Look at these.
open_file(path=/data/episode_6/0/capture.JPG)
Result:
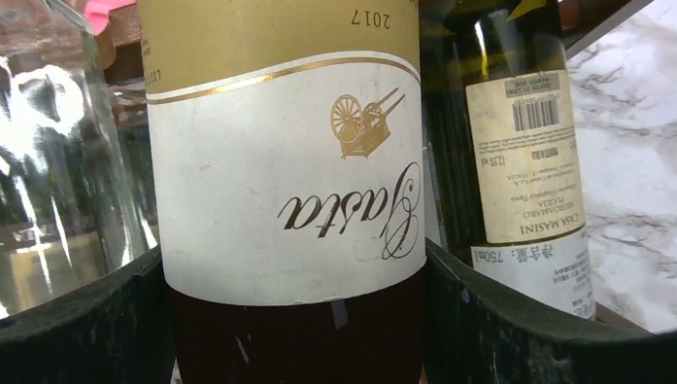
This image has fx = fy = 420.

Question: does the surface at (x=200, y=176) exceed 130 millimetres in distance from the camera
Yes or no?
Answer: no

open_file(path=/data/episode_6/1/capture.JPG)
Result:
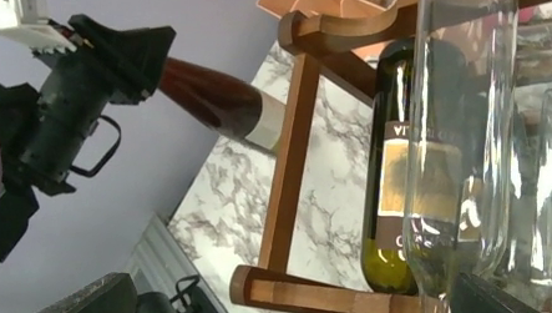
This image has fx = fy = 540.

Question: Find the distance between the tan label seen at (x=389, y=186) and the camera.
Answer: 414 millimetres

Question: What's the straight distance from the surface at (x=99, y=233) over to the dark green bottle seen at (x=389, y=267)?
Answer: 670 millimetres

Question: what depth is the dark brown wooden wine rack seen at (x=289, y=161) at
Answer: 423 millimetres

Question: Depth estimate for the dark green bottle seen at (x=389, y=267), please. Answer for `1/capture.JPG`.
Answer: 404 millimetres

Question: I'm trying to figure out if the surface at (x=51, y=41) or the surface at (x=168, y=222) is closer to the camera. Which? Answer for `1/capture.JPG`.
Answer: the surface at (x=51, y=41)

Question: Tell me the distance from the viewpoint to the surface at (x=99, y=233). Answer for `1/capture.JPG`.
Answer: 945 millimetres

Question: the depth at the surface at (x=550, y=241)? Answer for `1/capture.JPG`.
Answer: 364 millimetres

